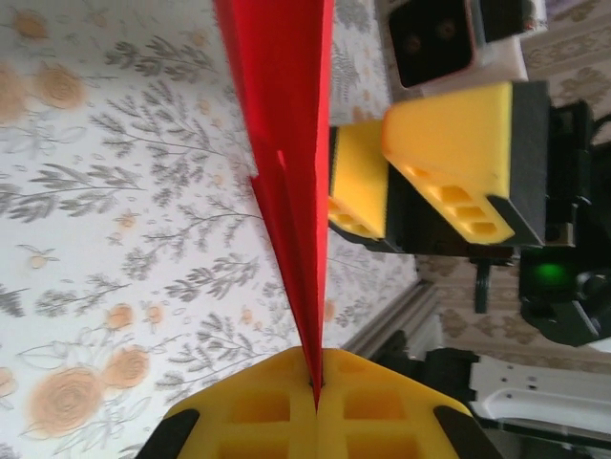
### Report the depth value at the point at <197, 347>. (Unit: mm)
317 millimetres

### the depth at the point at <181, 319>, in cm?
30.7 centimetres

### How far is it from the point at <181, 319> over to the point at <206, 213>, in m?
0.094 metres

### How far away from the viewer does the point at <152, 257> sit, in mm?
290 millimetres

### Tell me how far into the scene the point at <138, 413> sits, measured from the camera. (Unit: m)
0.272 metres

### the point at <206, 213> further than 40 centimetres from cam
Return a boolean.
False

